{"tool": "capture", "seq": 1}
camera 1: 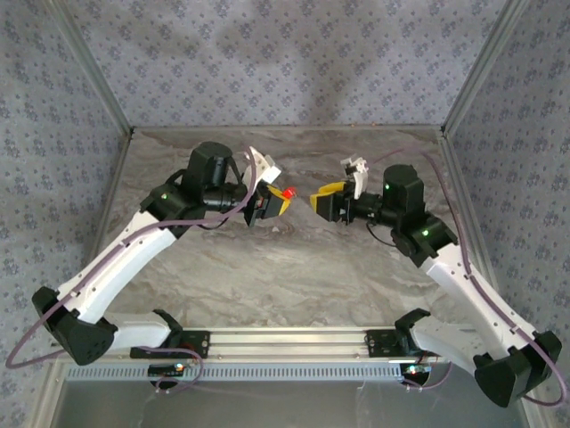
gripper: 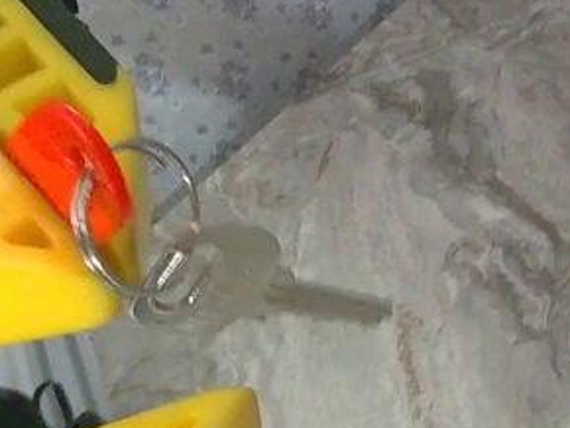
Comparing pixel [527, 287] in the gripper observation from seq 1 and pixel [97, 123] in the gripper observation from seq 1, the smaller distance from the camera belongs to pixel [97, 123] in the gripper observation from seq 1.
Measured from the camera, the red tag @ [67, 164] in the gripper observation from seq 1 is five inches away.
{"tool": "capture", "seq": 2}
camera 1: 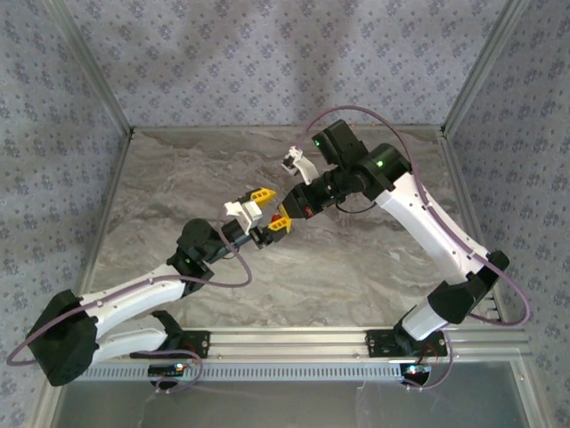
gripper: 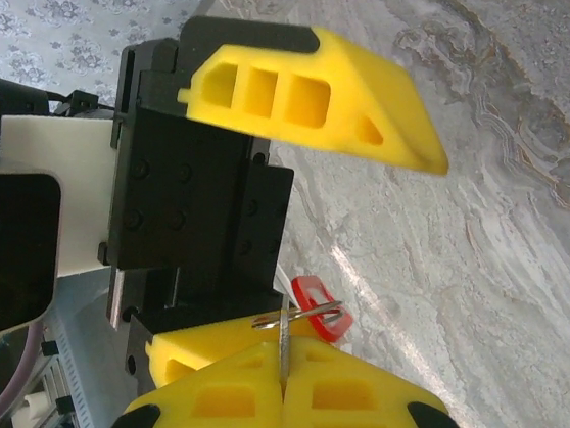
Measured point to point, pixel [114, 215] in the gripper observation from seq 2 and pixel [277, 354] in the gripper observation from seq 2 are three inches apart.
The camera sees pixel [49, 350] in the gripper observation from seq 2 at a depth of thirty inches.
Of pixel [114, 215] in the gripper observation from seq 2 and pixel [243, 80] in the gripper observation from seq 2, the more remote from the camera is pixel [114, 215] in the gripper observation from seq 2.
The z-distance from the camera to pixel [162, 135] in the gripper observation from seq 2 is five inches.
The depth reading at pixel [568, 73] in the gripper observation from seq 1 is twenty-three inches.
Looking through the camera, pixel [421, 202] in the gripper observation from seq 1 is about twenty-three inches away.
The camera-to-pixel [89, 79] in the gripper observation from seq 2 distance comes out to twenty-six inches.
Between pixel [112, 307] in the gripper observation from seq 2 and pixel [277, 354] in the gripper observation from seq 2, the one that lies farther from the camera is pixel [112, 307] in the gripper observation from seq 2.
